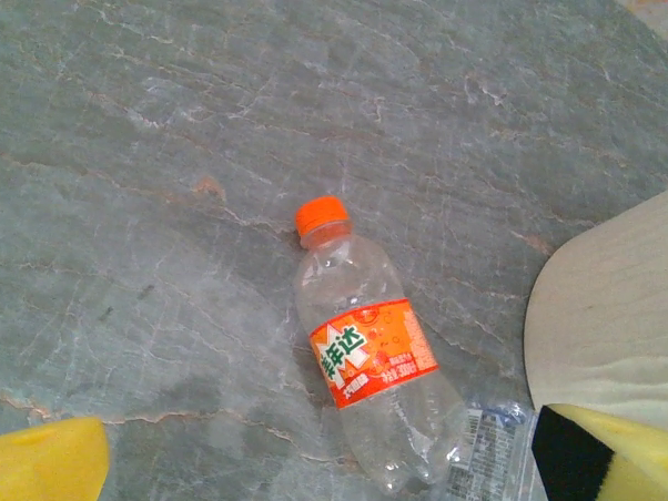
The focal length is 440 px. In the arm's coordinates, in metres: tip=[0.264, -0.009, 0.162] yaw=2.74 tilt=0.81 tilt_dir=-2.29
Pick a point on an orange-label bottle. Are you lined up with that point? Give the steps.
Orange-label bottle: at (374, 348)
Spot straight below the gripper: (233, 414)
Error right in the image ≈ 0.059 m
Error up in the image ≈ 0.030 m
Image right, in the arm's axes = (cos(yaw), sin(yaw)) = (cos(2.74), sin(2.74)) = (-0.920, 0.391)
Image up, in the arm's axes = (-sin(yaw), cos(yaw)) = (-0.391, -0.920)
Move = error right × image right + error up × image up = 0.059 × (-0.920, 0.391) + 0.030 × (-0.391, -0.920) = (-0.066, -0.005) m
New position = tip + move = (0.264, -0.009) + (-0.066, -0.005) = (0.198, -0.014) m
Distance to move = √((-0.066)² + (-0.005)²) = 0.066 m
Lined up (within 0.02 m)? 0.066 ≥ 0.02, so no
